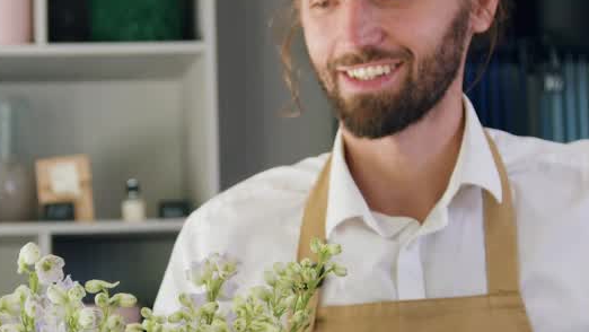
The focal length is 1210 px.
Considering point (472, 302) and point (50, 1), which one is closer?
point (472, 302)

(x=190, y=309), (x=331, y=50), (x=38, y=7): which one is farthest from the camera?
(x=38, y=7)

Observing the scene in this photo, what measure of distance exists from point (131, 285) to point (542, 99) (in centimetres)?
111

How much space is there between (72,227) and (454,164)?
1482 millimetres

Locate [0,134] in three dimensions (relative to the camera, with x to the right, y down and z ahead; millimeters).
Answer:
(-717, -76, 2922)

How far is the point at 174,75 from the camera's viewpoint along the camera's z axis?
3.14 m

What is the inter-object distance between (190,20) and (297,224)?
1626 millimetres

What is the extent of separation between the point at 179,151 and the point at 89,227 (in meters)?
0.50

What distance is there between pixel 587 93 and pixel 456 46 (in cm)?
159

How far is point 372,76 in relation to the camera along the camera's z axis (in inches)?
52.9

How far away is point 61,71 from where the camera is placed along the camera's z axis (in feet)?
9.95

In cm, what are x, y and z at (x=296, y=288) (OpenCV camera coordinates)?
(0, 8, 77)

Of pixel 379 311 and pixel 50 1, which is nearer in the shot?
pixel 379 311

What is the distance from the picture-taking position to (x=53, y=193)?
2.89m

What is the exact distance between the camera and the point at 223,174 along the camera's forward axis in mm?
3141

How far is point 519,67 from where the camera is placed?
2.91 m

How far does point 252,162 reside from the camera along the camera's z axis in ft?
10.5

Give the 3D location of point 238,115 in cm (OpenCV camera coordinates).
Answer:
(-15, -13, 320)

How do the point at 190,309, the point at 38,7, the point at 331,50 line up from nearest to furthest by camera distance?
1. the point at 190,309
2. the point at 331,50
3. the point at 38,7

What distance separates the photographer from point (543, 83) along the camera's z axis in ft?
9.56

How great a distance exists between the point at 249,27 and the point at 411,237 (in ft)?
6.04

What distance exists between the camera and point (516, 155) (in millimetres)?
1546

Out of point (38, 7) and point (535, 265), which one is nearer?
point (535, 265)
